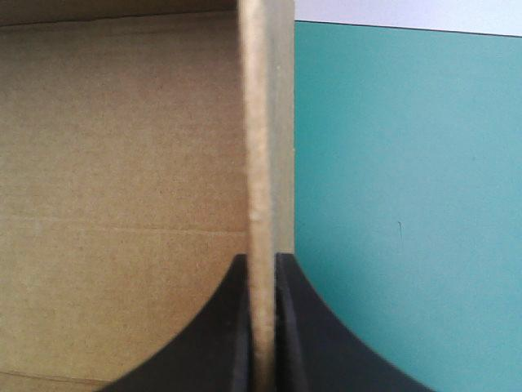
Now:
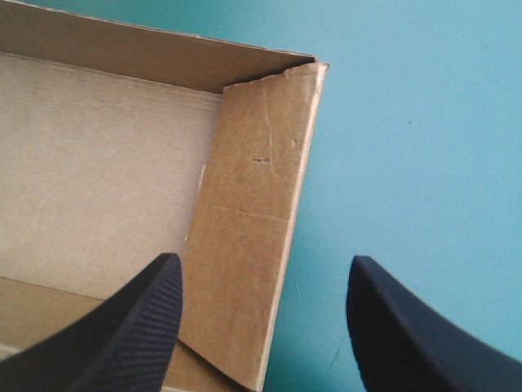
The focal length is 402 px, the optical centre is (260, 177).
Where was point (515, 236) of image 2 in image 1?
[508, 339]
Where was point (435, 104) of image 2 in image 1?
[424, 207]
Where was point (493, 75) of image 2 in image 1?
[480, 183]
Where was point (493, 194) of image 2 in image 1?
[483, 295]
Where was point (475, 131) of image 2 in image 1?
[464, 233]
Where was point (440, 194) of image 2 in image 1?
[429, 290]
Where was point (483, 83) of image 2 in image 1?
[470, 190]
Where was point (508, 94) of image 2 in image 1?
[496, 200]
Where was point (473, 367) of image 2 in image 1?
on the gripper
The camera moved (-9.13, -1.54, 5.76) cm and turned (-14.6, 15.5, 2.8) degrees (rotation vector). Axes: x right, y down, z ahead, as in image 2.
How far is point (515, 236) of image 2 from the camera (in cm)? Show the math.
In image 1: (508, 339)
Lens distortion: small
Corrected for the turn = (508, 339) rotated by (14.6, -15.5, -2.8) degrees = (371, 210)
Disparity in x = 371 - 515 = -144 px
Pixels from centre = 371 - 260 = 111 px
Depth = (focal length * move right - pixels from centre * move ahead) / disparity = (402 * (-9.13) - 111 * 5.76) / (-144) = (-3670.26 - 639.36) / (-144) = -4309.62 / (-144) = 29.9 cm
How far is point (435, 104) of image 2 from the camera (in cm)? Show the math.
In image 1: (424, 207)
Lens distortion: small
Corrected for the turn = (424, 207) rotated by (14.6, -15.5, -2.8) degrees = (307, 100)
Disparity in x = 307 - 435 = -128 px
Pixels from centre = 307 - 260 = 47 px
Depth = (focal length * move right - pixels from centre * move ahead) / disparity = (402 * (-9.13) - 47 * 5.76) / (-128) = (-3670.26 - 270.72) / (-128) = -3940.98 / (-128) = 30.8 cm
